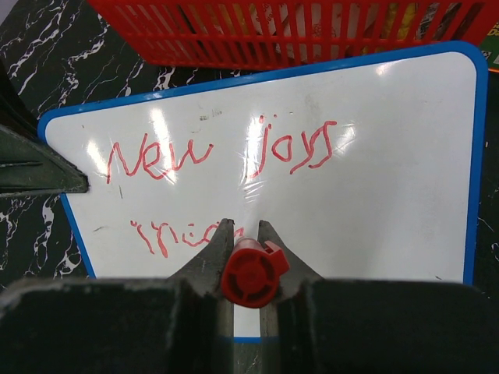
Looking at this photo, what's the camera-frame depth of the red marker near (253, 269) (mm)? Close to 75 mm.
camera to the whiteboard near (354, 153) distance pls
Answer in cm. Around 19.6 cm.
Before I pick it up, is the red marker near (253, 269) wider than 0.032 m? no
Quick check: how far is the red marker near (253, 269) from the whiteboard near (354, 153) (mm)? Around 144 mm.
